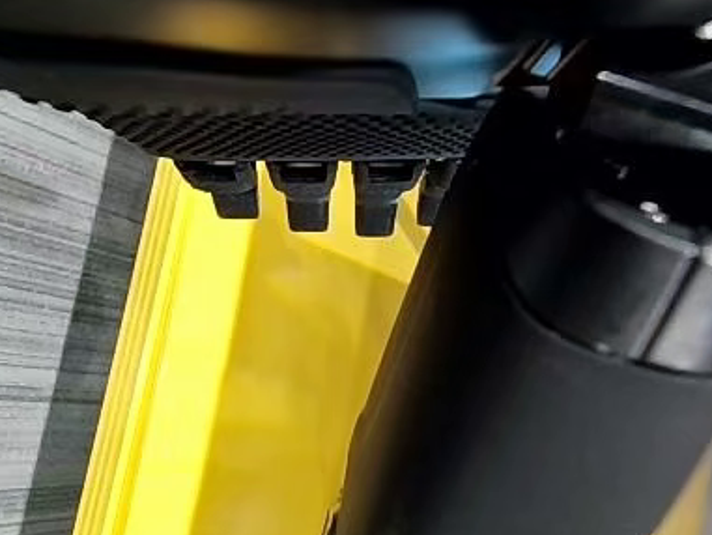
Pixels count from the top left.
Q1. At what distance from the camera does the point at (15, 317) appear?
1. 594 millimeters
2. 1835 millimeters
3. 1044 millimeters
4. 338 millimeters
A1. 1

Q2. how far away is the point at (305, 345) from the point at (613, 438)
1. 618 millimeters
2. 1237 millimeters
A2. 1

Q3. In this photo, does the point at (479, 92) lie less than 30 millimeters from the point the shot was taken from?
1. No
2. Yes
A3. 1

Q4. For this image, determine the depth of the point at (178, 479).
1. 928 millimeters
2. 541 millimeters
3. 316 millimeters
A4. 2

